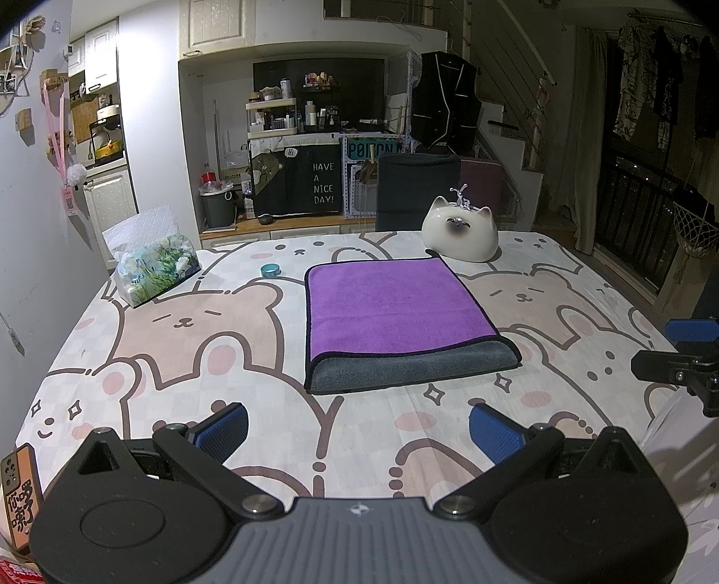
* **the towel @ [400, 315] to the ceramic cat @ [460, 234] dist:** 27.0 centimeters
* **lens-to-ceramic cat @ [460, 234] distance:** 67.2 centimeters
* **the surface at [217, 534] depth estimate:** 4.8 centimeters
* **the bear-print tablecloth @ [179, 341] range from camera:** 48.3 centimeters
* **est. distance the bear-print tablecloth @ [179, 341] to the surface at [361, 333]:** 29.1 centimeters
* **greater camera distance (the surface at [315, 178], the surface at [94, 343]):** the surface at [315, 178]
